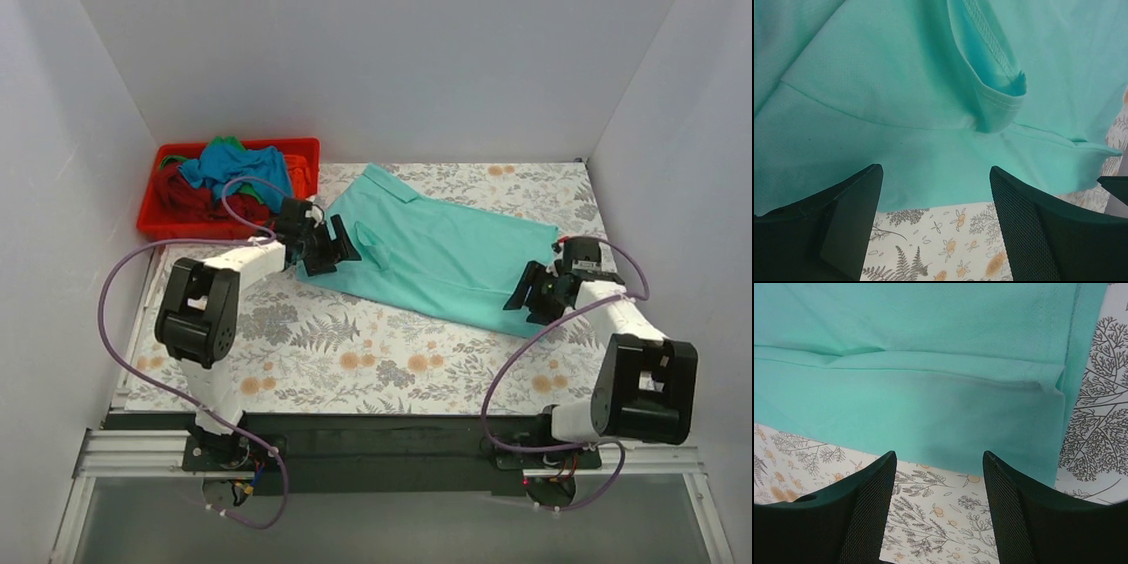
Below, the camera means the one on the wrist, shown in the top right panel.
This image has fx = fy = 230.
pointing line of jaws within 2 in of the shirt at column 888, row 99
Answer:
yes
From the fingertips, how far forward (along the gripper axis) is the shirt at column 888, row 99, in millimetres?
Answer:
The fingertips would draw level with the shirt at column 888, row 99 after a forward move of 49 mm.
